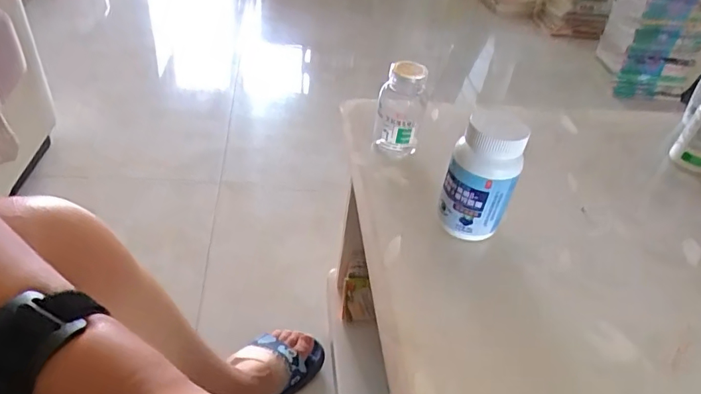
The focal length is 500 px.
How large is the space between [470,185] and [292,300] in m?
0.54

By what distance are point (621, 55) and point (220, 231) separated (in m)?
1.55

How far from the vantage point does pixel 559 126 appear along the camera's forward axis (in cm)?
64.7

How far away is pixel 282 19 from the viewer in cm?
249.5

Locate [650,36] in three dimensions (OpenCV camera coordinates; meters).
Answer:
(0.953, -0.511, 1.584)

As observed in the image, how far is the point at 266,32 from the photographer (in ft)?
8.46

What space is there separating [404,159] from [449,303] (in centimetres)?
19.1

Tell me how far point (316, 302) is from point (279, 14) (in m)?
1.97

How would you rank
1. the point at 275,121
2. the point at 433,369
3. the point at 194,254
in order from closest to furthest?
the point at 433,369
the point at 194,254
the point at 275,121

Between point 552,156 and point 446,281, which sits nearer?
point 446,281

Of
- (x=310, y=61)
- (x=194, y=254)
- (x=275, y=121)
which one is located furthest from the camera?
(x=310, y=61)

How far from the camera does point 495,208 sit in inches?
17.01

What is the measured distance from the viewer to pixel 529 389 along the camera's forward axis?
356 mm

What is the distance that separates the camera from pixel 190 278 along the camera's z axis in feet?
3.24

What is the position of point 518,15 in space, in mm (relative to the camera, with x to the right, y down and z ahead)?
(715, -772, 2114)

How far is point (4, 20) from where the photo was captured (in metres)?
0.86

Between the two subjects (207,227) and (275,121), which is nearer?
(207,227)

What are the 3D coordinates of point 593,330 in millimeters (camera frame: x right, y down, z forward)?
(192, 106, 392)

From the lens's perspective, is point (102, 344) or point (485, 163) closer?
point (102, 344)

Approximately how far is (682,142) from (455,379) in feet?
1.45

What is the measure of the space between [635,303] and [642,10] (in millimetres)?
1520

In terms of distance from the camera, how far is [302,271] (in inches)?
34.50

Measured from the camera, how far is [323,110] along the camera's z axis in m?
1.50
